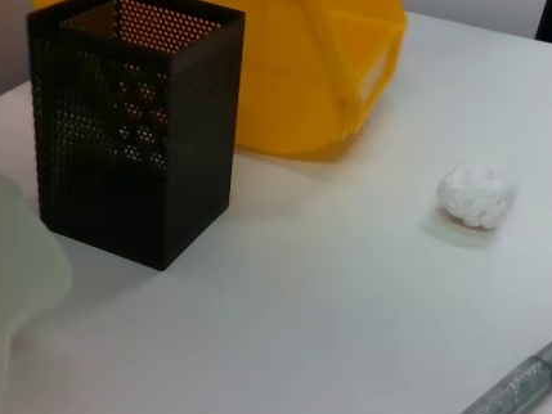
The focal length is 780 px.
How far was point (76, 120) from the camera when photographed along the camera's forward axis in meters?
0.347

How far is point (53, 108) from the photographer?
0.350 m

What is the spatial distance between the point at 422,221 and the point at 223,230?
0.113 meters

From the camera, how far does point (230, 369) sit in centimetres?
32.1

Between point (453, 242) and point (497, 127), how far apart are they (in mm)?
163

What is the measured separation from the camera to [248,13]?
427 mm

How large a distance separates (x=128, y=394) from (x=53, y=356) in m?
0.036

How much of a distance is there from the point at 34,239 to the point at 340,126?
0.636 feet

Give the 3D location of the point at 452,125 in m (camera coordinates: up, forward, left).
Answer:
(0.057, 0.548, -0.124)

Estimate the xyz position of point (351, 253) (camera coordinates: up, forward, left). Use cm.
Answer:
(-2.4, 40.1, -3.9)

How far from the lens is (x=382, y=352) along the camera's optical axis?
0.340 meters

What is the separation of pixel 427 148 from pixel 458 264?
0.422 feet

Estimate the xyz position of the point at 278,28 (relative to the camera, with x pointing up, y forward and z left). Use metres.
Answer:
(0.097, 0.425, -0.001)

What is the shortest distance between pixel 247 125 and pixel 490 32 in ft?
1.181

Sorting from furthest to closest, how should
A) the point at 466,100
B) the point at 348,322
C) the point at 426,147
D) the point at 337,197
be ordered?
the point at 466,100, the point at 426,147, the point at 337,197, the point at 348,322

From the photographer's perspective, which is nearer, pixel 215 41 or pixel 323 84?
pixel 215 41

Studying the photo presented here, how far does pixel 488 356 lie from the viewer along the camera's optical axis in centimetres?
34.5

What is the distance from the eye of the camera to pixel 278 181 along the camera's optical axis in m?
0.455

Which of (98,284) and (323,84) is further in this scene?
(323,84)

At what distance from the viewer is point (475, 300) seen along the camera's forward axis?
0.380 meters

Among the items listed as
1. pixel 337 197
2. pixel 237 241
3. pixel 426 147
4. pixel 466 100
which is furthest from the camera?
pixel 466 100

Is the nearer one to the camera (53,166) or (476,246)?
(53,166)

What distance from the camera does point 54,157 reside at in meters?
0.364
